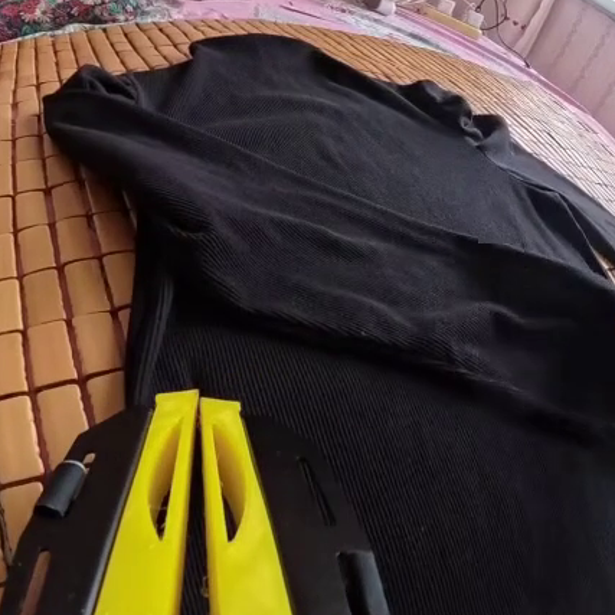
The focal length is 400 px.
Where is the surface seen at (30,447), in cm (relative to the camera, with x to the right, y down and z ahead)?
(-12.3, 6.0, 14.5)

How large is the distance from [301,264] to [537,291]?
20.6cm

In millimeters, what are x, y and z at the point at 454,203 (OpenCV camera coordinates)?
(137, -97, 369)

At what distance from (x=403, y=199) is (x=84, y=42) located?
1.573 ft

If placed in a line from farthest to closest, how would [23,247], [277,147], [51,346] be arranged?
1. [277,147]
2. [23,247]
3. [51,346]

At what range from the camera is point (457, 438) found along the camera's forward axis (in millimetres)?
215

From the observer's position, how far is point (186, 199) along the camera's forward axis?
24.7 cm

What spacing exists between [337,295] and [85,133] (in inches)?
8.70

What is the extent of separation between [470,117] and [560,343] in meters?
0.328

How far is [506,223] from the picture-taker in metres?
0.379

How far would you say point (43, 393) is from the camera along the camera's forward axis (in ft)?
0.532

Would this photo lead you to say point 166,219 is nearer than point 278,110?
Yes

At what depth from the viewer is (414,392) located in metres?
0.225

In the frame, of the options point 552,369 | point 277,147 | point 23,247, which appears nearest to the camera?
point 23,247

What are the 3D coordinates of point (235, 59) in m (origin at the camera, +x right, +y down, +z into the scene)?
(-0.068, -0.295, 0.436)

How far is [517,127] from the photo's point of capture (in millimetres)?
640

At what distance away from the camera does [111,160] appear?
10.01 inches

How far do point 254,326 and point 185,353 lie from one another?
0.135ft

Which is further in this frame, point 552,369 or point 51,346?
point 552,369

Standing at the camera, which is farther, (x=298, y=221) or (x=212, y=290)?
(x=298, y=221)

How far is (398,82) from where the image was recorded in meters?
0.570

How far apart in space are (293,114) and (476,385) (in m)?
0.300

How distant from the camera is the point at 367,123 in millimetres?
427
